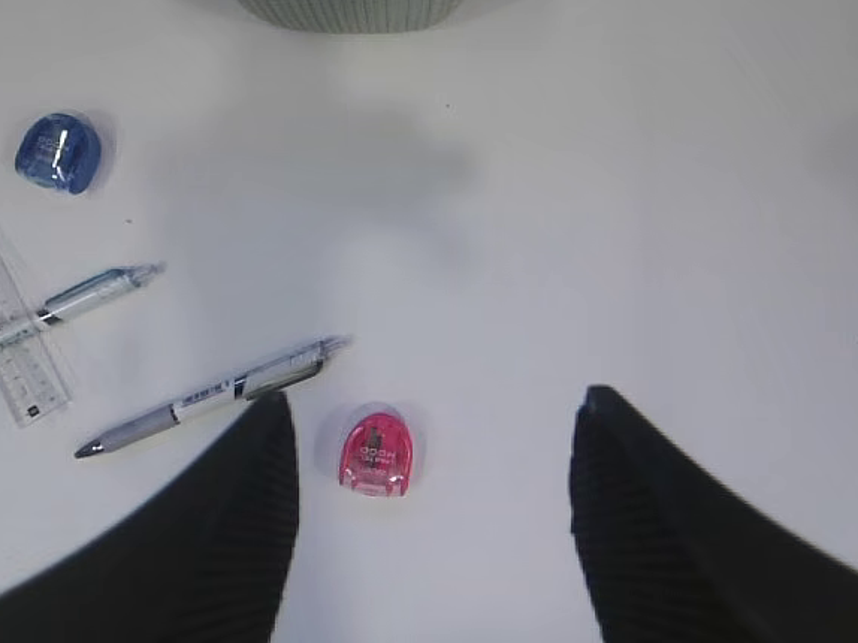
- In the camera's view, shifting the gripper which way, right or left, would narrow the sideways gap to the blue pencil sharpener at column 60, row 153?
- left
- Is it false or true that the pink pencil sharpener at column 378, row 447 lies on the side of the blue pencil sharpener at column 60, row 153 opposite the right?
- false
- If you spun the picture half a turn, which of the blue pencil sharpener at column 60, row 153 or the pink pencil sharpener at column 378, row 447 would sit higher in the frame?
- the pink pencil sharpener
